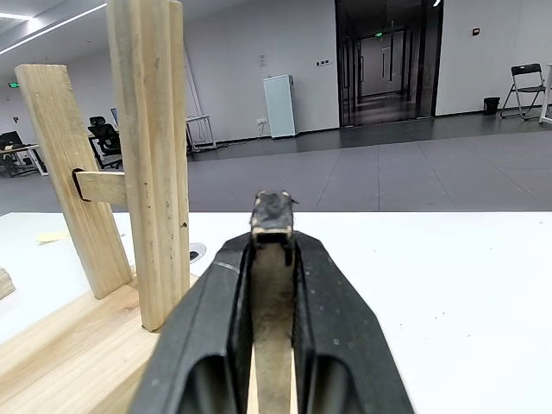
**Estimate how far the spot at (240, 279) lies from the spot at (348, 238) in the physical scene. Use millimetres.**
286

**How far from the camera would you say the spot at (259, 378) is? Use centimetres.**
9.2

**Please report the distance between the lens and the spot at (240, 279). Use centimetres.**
6.7

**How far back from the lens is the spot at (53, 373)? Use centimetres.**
19.1

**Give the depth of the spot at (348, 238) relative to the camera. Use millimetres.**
333

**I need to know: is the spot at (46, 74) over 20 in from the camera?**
No

